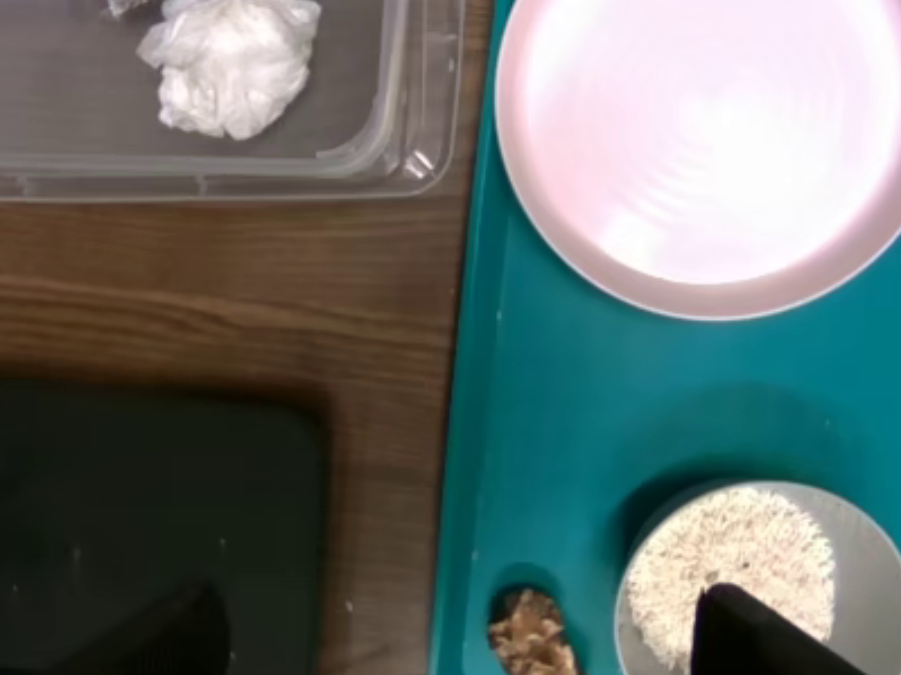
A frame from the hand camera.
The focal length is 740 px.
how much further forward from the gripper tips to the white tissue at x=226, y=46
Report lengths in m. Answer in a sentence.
The forward offset of the white tissue at x=226, y=46 from the gripper's fingertips along the gripper's pointing direction is 0.248 meters.
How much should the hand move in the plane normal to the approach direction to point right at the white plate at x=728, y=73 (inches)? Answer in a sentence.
The alignment correction needed for the white plate at x=728, y=73 in the gripper's own frame is 4.5 inches right and 1.7 inches up.
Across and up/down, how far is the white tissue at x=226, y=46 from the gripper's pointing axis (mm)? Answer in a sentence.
To center the white tissue at x=226, y=46 on the tool axis, the gripper moves 95 millimeters left and 54 millimeters up.
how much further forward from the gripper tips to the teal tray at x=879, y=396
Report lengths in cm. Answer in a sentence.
The fingertips would come level with the teal tray at x=879, y=396 after a forward move of 21.8 centimeters.
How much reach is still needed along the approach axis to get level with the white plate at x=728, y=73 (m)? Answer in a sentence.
The forward offset of the white plate at x=728, y=73 from the gripper's fingertips along the gripper's pointing direction is 0.268 meters.
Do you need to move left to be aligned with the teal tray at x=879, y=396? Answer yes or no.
No
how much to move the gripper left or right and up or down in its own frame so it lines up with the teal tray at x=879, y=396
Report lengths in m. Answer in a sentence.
To center the teal tray at x=879, y=396 on the tool axis, the gripper moves 0.189 meters right and 0.090 meters down.
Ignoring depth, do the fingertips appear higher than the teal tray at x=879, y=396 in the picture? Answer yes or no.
No.
